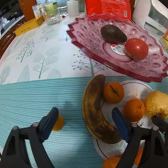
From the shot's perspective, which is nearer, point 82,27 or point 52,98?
point 52,98

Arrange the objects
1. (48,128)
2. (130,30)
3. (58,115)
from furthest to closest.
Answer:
1. (130,30)
2. (58,115)
3. (48,128)

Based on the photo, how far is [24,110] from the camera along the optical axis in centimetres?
14.0

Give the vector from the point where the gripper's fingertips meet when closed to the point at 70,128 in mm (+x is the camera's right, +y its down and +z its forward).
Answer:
(-25, 40, 0)

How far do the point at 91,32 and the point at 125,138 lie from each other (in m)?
0.25

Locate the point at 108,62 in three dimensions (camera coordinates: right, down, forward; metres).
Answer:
(0.033, -0.029, 0.100)

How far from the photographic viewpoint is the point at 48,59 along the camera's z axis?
0.635 ft

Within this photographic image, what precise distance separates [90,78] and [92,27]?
0.17 m

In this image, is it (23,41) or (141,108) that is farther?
(23,41)

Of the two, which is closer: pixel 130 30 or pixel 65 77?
pixel 65 77

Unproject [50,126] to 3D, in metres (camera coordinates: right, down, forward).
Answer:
(-0.039, 0.049, 0.077)

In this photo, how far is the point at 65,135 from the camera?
123mm

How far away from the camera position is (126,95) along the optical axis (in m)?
0.15

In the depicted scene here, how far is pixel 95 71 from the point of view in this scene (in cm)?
17.5

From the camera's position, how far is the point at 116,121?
0.09 meters

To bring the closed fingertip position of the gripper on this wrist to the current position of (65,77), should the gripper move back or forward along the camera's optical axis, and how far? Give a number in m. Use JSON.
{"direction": "forward", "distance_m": 0.041}

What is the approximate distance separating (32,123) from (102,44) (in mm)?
271

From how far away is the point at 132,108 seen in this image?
4.36 inches

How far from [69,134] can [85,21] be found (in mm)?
292

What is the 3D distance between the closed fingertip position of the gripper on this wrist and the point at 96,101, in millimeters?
25

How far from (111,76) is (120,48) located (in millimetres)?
107

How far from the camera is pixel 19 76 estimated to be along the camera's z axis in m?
0.18

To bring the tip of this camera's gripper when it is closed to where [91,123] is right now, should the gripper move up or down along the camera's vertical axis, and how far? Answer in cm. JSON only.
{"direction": "down", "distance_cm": 1.8}

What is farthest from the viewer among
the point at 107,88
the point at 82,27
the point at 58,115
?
the point at 82,27

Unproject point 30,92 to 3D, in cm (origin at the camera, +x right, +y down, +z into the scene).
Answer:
(-12.7, 1.8, 15.7)

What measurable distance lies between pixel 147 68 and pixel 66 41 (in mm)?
242

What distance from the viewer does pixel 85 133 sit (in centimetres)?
12.5
